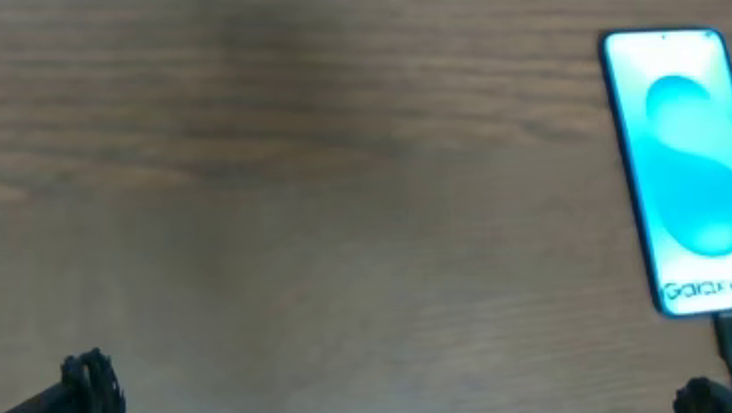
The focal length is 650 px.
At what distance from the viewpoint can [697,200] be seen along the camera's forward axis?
0.331 m

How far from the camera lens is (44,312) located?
28.7 centimetres

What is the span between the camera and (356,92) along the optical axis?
0.331 metres

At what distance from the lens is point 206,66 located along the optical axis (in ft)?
1.064

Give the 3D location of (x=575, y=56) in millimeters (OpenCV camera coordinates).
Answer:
(116, -83, 353)

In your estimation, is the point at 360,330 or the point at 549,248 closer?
the point at 360,330

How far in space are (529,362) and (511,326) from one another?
19 mm

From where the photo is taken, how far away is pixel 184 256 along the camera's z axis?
0.300 m

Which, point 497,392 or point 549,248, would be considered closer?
point 497,392

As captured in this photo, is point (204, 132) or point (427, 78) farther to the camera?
point (427, 78)

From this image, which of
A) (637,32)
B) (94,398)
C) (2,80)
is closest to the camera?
(94,398)

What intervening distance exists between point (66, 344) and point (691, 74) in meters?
0.342

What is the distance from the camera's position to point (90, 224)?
29.8 centimetres

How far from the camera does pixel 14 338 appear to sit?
0.927 feet

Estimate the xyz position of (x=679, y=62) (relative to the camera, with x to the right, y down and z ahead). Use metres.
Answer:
(0.175, -0.080, 0.351)

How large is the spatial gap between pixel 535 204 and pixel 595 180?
0.121 feet

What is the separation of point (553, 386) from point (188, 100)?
0.731 feet

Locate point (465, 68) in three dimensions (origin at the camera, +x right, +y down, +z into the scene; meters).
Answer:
(0.053, -0.073, 0.342)

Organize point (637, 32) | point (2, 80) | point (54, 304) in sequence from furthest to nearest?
point (637, 32)
point (2, 80)
point (54, 304)

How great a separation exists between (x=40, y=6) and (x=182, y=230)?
0.134m

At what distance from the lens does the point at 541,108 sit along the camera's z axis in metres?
0.342

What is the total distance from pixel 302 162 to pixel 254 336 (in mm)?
85

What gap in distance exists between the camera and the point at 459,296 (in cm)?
31.1
